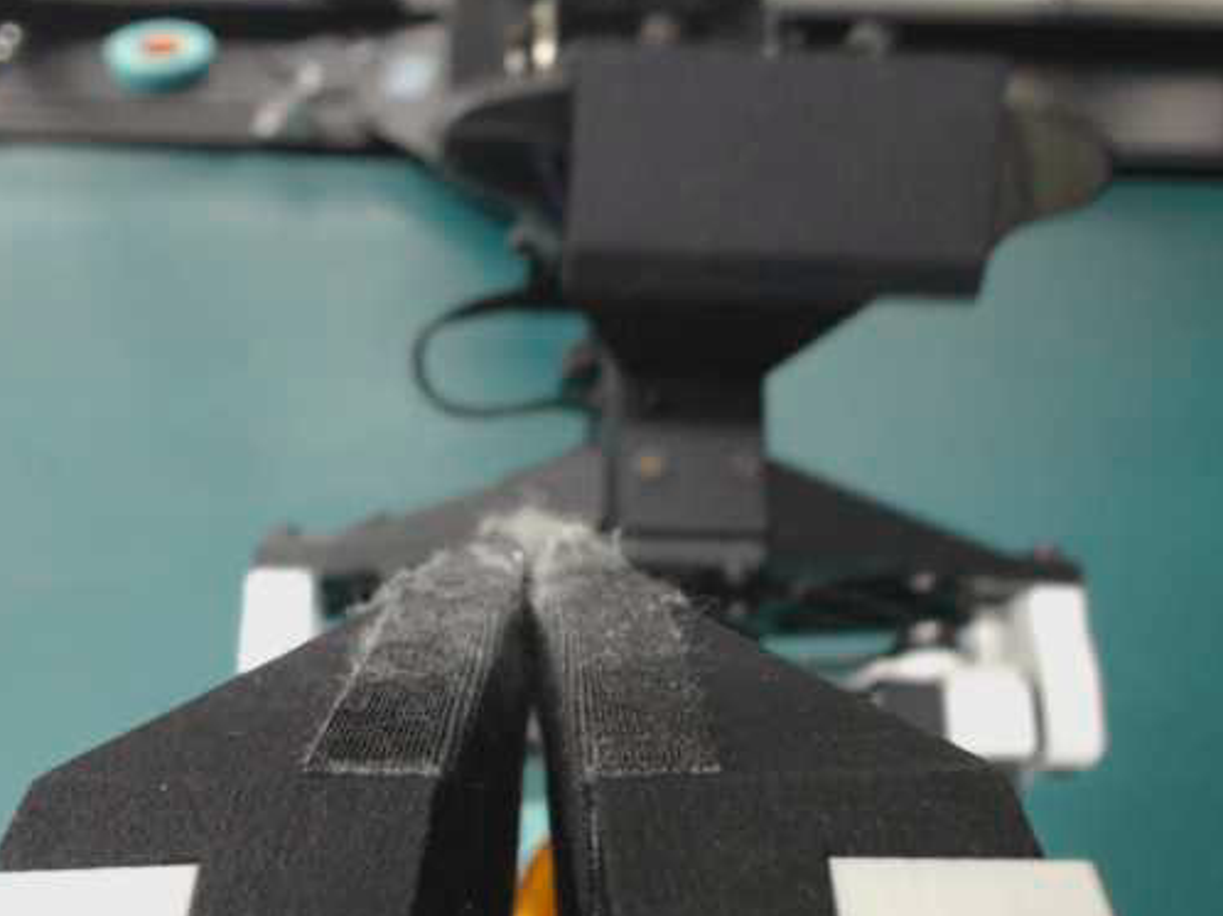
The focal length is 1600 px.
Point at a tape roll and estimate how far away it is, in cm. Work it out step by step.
Location: (158, 55)
Edges: (101, 56), (214, 56)
Apparent span = 214 - 101 = 113 px
Physical span: about 6.0 cm
Distance = focal length * physical span / apparent span = 1600 * 6.0 / 113 = 85.0 cm
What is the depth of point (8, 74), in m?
0.834
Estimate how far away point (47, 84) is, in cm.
82.3
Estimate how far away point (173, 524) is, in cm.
56.5
